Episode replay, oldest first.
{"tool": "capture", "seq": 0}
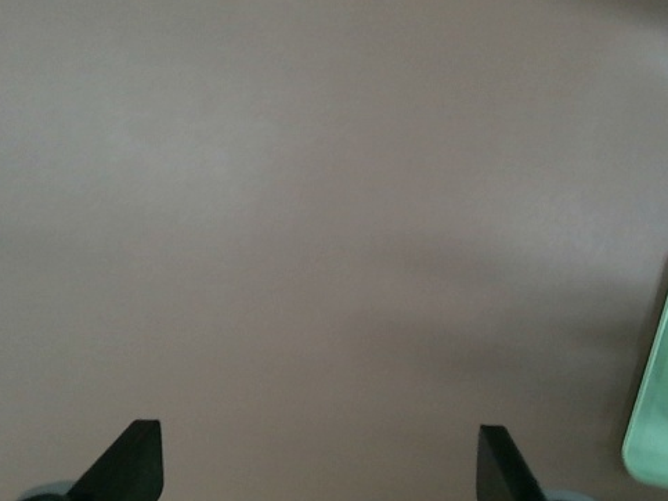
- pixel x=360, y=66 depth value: 529 mm.
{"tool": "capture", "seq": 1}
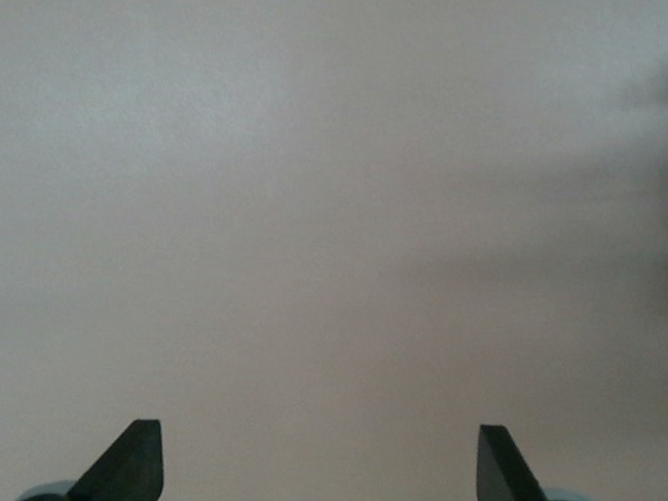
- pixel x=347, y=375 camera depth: 640 mm.
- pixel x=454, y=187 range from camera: 590 mm.
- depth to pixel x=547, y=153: 577 mm.
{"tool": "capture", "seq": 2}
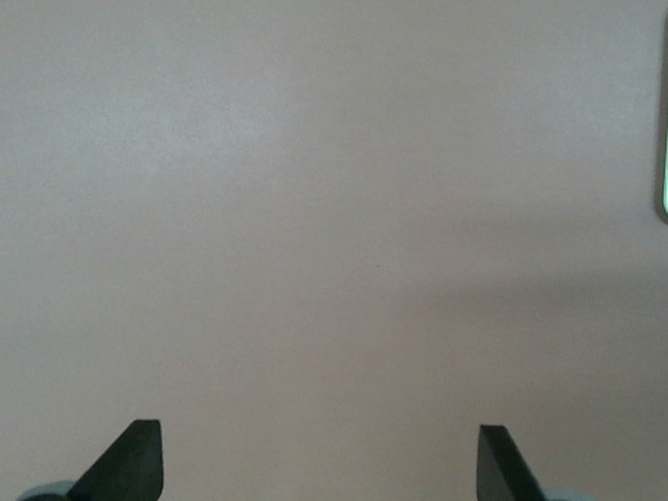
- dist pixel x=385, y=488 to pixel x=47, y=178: 573 mm.
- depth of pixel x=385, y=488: 692 mm.
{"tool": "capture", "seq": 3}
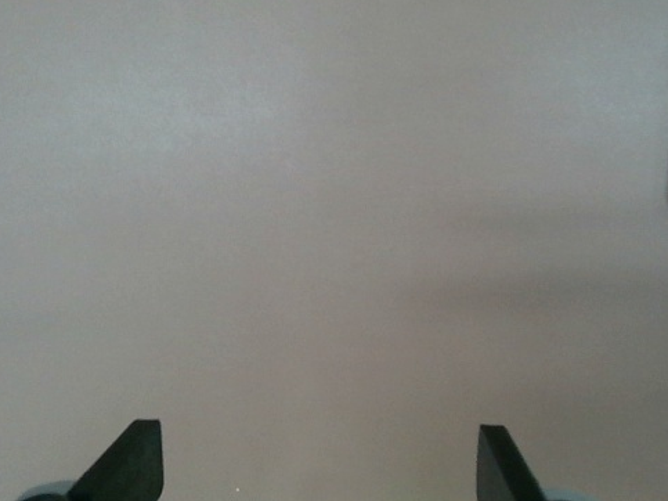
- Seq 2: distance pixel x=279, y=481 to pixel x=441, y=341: 281 mm.
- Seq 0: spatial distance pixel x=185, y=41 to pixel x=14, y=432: 427 mm.
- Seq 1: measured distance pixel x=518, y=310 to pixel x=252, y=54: 411 mm.
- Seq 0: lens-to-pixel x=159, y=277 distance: 541 mm.
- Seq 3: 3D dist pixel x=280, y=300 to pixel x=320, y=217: 115 mm.
